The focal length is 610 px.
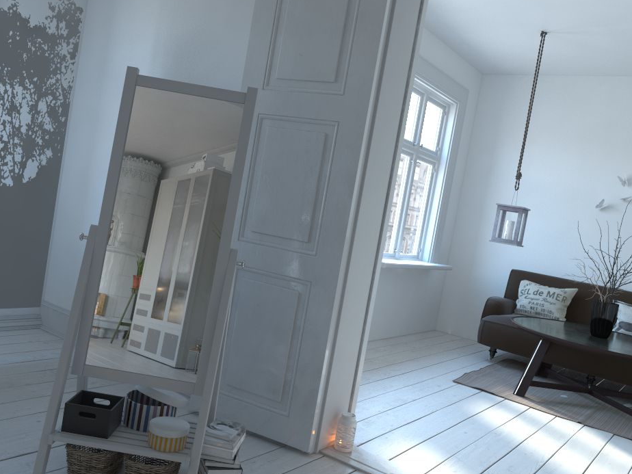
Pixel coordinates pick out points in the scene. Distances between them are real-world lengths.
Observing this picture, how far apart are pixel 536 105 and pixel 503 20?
1613mm

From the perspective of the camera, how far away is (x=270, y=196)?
2.80m

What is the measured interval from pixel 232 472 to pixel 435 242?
432cm

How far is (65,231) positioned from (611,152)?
487 centimetres

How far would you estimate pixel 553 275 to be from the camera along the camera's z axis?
6.03 metres

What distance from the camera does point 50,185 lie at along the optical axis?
133 inches

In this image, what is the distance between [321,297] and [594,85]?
4547 mm

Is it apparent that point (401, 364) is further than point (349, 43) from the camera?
Yes

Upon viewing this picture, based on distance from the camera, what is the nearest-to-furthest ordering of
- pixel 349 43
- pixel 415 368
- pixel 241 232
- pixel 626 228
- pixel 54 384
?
pixel 54 384, pixel 349 43, pixel 241 232, pixel 415 368, pixel 626 228

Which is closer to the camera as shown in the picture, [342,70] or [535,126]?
[342,70]

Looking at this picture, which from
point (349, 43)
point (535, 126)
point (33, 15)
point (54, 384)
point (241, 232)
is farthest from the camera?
point (535, 126)

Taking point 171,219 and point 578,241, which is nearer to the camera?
point 171,219

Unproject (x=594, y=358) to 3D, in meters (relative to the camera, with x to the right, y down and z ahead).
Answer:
(2.22, 0.97, 4.88)

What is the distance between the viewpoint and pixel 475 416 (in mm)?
3743

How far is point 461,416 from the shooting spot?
3.69 metres

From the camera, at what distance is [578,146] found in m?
5.97

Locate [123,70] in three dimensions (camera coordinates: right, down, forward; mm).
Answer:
(-1182, -1020, 3708)

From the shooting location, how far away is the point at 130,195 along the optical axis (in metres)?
2.21

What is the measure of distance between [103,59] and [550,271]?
453cm

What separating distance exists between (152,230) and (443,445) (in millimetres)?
1914

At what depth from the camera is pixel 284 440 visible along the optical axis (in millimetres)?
2734

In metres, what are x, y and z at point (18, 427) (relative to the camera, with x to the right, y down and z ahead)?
(-1.23, 0.78, 2.47)

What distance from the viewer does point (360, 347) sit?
2949 mm
